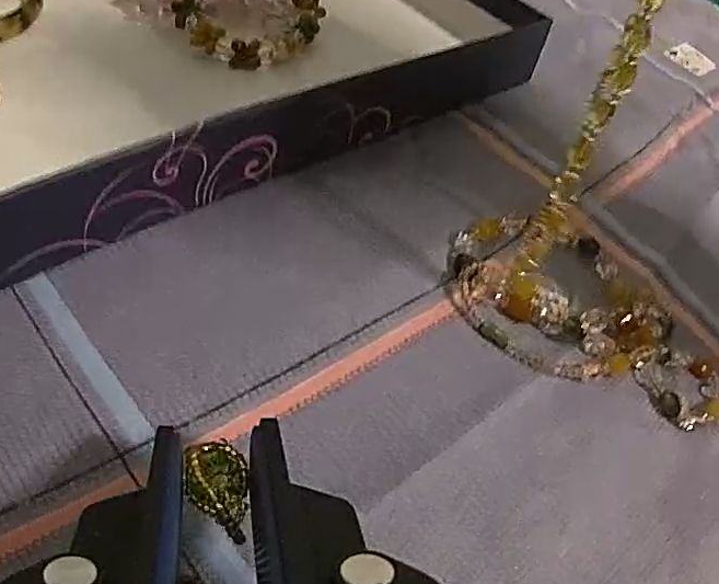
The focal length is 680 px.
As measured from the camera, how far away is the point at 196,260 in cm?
17.4

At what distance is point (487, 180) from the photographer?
0.227 m

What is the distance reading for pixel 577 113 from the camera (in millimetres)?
273

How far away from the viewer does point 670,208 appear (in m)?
0.246

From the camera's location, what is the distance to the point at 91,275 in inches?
6.40

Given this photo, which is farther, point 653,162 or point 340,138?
point 653,162

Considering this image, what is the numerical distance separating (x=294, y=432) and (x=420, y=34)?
205 mm

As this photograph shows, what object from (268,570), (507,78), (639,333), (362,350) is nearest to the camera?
(268,570)

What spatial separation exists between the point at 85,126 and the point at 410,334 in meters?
0.121

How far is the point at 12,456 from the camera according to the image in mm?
126

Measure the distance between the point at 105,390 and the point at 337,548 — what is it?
0.262ft

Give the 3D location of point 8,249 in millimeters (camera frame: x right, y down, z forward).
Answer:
(-83, -10, 144)

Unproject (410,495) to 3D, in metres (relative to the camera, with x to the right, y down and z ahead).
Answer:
(0.013, 0.045, 0.146)

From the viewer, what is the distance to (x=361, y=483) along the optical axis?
0.145m

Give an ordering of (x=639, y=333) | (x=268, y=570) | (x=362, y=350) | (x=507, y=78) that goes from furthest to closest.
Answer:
1. (x=507, y=78)
2. (x=639, y=333)
3. (x=362, y=350)
4. (x=268, y=570)

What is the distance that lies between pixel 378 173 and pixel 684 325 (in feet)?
0.374

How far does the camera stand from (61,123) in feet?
0.640

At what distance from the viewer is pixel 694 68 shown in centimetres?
35.1

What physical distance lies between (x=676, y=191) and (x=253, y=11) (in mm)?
186

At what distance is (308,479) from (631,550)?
0.274ft

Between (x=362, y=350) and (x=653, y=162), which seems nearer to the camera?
(x=362, y=350)

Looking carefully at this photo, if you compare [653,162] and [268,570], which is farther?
[653,162]

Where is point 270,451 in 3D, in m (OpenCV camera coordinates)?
(-0.014, 0.027, 0.109)
